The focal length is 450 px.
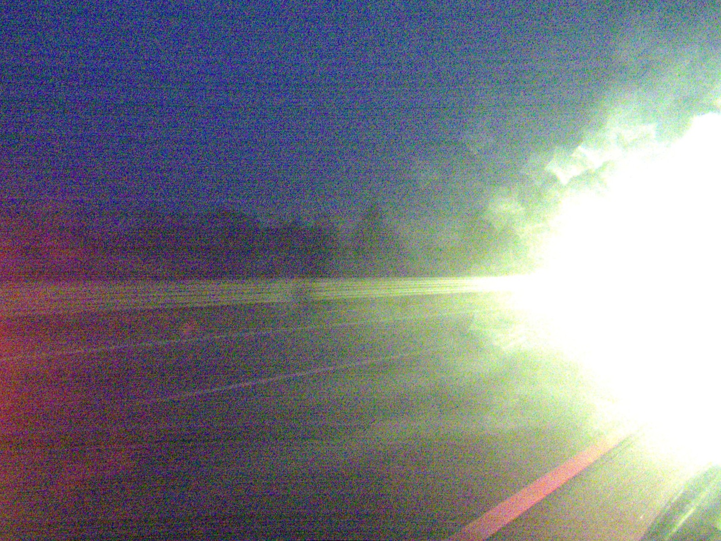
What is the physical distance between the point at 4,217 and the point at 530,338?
30.2 feet

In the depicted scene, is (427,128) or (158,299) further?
(158,299)

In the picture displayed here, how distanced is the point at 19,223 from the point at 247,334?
25.1ft

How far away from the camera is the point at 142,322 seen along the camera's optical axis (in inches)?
440

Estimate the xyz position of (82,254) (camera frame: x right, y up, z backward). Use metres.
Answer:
(-24.80, 1.32, -38.58)

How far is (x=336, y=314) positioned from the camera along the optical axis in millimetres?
13651

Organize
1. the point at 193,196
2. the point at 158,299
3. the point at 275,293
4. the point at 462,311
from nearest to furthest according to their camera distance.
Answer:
the point at 193,196
the point at 158,299
the point at 275,293
the point at 462,311

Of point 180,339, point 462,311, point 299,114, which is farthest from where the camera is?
point 462,311

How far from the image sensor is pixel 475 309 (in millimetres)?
15903

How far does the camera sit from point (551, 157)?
265 cm

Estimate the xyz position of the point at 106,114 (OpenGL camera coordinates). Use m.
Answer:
(-1.32, 0.78, -2.25)

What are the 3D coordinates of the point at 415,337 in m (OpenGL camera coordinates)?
(1.15, -1.36, -9.46)

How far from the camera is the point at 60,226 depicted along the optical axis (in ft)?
8.19

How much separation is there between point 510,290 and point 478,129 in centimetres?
2488

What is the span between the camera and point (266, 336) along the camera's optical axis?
936cm

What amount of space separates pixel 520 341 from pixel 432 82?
870 cm

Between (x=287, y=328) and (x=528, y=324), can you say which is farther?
(x=528, y=324)

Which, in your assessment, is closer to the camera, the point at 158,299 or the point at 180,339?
the point at 180,339

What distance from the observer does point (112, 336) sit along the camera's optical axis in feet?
29.5

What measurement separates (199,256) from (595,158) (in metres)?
68.3

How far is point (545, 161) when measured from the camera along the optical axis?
276cm

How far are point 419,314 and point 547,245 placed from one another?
53206 mm

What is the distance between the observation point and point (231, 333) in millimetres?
9704
